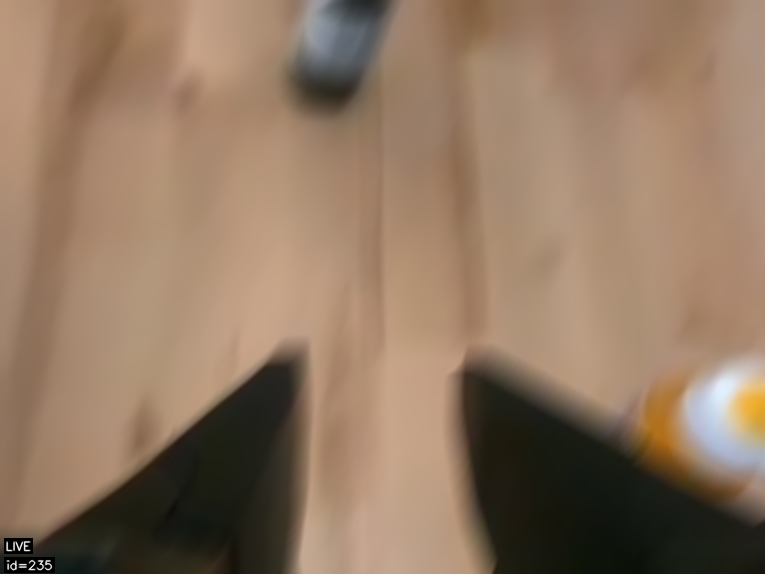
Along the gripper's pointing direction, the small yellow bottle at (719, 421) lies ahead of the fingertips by 0.072 m.
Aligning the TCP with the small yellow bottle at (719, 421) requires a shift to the right.
